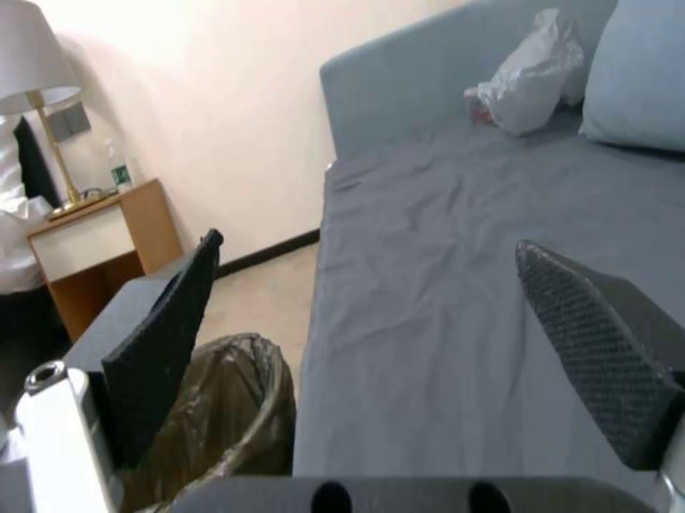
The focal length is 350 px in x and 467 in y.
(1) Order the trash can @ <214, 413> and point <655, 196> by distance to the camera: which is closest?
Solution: point <655, 196>
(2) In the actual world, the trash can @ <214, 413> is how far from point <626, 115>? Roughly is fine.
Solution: 0.71 meters
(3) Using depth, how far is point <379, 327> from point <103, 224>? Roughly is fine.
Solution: 1.30 meters
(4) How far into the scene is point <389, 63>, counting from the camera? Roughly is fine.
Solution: 1.32 meters
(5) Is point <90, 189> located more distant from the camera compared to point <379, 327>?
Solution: yes
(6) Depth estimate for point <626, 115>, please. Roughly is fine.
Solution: 0.51 meters
